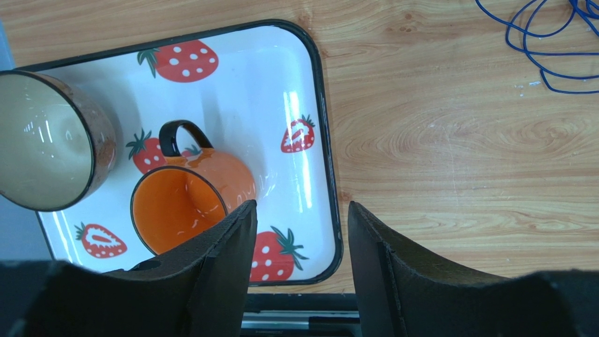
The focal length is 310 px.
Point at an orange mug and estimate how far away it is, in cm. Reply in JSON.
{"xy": [190, 191], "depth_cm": 32.5}
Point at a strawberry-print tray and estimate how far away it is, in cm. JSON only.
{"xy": [231, 77], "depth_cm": 29.8}
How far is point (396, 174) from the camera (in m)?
0.303
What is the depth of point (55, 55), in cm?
32.3
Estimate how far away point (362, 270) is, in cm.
11.1
